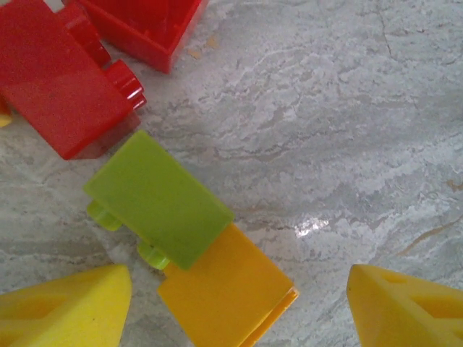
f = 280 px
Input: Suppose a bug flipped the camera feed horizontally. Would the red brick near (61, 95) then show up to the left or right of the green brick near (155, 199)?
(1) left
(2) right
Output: 2
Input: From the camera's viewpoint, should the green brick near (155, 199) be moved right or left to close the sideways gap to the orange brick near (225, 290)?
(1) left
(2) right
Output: 2
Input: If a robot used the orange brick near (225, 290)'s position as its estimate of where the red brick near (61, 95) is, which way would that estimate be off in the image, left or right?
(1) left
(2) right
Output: 2
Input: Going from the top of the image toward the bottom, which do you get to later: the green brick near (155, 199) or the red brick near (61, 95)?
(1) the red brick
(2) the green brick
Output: 2
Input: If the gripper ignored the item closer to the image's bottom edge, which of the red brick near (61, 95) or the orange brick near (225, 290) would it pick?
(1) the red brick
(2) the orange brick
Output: 1
